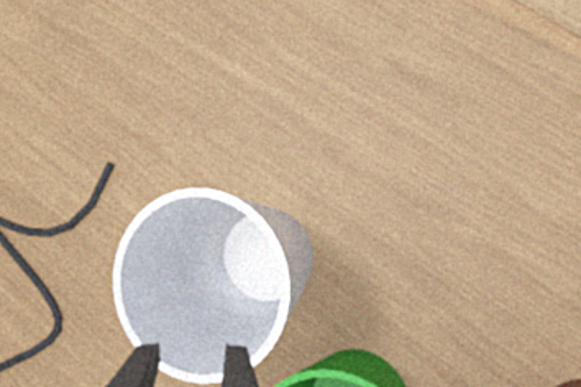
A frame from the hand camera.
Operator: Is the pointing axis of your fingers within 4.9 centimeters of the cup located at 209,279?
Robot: No
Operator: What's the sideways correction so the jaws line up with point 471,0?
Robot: 13.3 centimeters to the right
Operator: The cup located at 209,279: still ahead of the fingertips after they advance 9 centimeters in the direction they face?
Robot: Yes
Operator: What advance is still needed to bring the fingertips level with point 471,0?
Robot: Approx. 20.3 centimeters
